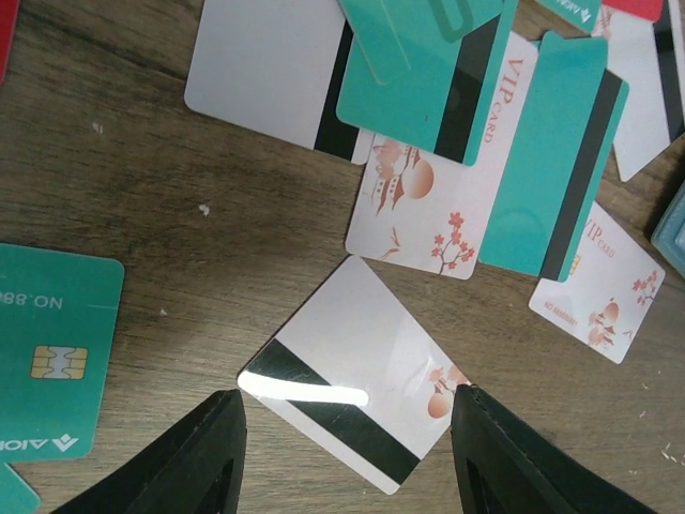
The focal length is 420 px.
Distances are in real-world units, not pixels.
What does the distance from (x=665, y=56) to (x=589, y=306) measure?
4.45 inches

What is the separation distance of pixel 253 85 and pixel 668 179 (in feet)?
0.660

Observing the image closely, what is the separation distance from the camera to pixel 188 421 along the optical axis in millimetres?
76

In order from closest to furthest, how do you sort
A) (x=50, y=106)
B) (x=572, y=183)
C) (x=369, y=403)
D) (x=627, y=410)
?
(x=50, y=106) → (x=369, y=403) → (x=572, y=183) → (x=627, y=410)

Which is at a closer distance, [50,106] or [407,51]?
[50,106]

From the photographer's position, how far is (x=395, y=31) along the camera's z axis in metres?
0.121

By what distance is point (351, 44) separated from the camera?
0.385 ft

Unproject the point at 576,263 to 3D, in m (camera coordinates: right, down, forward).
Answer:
(0.100, 0.001, 0.182)

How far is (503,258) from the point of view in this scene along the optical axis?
161 millimetres

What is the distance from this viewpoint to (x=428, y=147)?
13.4 centimetres

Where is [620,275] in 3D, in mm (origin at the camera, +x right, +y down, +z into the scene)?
(131, 7, 198)

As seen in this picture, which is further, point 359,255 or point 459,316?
point 459,316

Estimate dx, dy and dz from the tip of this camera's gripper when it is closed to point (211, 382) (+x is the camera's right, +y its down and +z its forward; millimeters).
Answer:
(-40, 1, 27)

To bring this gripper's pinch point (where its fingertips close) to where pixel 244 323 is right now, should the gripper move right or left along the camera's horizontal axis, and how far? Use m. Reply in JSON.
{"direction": "left", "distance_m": 0.030}

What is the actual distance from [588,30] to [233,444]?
0.596 feet

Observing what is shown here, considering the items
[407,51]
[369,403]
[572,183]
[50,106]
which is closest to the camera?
[50,106]

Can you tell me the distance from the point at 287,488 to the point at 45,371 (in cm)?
8.4

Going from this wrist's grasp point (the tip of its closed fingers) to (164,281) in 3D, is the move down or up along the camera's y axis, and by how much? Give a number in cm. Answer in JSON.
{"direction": "up", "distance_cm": 2.9}

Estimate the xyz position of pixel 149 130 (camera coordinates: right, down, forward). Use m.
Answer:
(-0.048, -0.032, 0.101)

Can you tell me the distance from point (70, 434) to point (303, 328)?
2.65 inches

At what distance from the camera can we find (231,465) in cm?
9.0

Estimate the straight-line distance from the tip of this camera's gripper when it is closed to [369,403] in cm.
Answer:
5.7

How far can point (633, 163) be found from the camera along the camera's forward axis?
18.5 centimetres

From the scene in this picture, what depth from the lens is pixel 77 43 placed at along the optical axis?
9.2cm

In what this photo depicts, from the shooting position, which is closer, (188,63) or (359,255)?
(188,63)

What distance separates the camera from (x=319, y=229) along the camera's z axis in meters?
0.126

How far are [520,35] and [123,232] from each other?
142 mm
